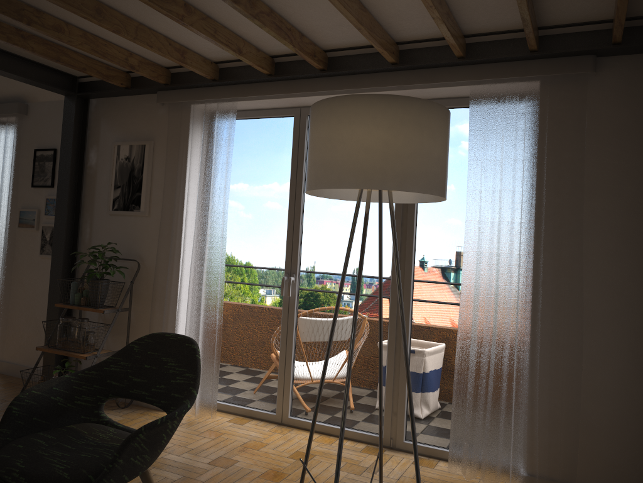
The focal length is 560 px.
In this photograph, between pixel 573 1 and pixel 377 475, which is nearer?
pixel 573 1

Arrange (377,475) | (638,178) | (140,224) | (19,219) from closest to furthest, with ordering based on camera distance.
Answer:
(638,178) < (377,475) < (140,224) < (19,219)

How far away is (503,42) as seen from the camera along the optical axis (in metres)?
3.10

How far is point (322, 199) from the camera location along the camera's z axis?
3.89 meters

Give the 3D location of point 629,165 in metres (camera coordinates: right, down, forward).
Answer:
(1.60, -0.27, 2.89)

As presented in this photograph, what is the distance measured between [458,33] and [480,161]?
2.38 feet

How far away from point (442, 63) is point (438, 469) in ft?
7.74

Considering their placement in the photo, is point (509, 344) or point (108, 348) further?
point (108, 348)

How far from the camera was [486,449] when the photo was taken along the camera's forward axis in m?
2.99

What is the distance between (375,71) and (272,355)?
2079mm

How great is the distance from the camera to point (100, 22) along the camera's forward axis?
2.96 m

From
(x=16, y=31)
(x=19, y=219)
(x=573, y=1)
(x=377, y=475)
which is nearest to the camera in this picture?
(x=573, y=1)

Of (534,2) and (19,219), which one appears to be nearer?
(534,2)

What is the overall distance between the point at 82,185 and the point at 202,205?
48.7 inches

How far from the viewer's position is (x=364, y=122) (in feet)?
5.29

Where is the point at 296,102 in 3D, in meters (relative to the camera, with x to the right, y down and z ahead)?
(-0.17, -0.81, 3.89)

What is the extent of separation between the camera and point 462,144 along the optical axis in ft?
11.5

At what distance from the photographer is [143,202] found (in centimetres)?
425

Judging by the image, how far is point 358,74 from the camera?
3490 millimetres

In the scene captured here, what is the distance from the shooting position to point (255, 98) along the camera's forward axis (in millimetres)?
3912

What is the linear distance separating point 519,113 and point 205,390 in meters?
2.71

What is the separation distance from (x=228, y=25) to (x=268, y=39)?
0.93ft

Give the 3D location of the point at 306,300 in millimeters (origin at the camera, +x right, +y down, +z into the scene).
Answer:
(-103, 576, 3892)
